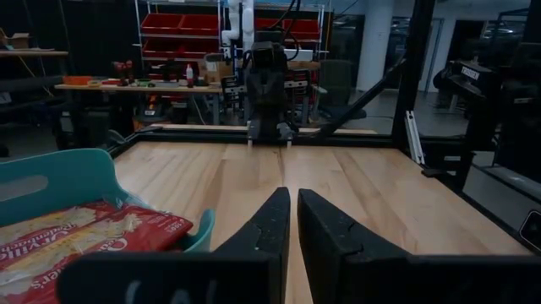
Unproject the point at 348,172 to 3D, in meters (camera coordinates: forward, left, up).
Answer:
(0.613, -0.170, -0.040)

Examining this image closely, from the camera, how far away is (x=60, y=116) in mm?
2824

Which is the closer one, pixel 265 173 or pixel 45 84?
pixel 265 173

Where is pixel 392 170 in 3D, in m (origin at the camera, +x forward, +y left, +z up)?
(0.642, -0.282, -0.037)

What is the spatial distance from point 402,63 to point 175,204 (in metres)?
0.65

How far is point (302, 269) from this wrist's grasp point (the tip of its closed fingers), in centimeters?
25.0

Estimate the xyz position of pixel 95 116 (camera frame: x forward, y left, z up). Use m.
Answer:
(2.762, 1.799, 0.392)

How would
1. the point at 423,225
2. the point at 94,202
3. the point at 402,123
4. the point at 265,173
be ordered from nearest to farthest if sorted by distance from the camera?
the point at 94,202
the point at 423,225
the point at 265,173
the point at 402,123

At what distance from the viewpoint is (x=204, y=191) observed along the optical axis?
0.49 metres

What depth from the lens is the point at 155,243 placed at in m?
0.23

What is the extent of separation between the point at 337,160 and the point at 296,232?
330 mm

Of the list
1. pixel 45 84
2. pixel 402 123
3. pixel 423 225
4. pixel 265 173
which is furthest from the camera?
pixel 45 84

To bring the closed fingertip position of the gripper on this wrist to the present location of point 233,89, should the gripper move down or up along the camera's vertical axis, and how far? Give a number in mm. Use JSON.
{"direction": "up", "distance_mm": 159}

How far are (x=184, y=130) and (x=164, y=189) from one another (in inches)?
14.76

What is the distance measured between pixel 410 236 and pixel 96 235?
1.303 feet

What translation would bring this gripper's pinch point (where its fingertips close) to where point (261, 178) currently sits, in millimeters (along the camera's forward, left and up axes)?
(450, 33, -30)

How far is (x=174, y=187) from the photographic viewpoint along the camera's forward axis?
50.3 cm

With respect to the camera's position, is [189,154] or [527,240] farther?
[189,154]

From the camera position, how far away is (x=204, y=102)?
10.381ft

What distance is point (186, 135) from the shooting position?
2.556ft

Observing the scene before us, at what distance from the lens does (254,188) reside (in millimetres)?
517

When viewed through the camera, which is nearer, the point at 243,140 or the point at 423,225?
the point at 423,225

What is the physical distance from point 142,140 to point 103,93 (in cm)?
268.8

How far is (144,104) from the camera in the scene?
3041 mm

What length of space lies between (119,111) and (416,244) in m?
3.24

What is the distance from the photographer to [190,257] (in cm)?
3.5

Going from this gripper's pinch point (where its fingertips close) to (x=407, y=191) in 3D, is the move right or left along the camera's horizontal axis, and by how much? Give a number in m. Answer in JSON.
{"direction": "right", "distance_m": 0.257}
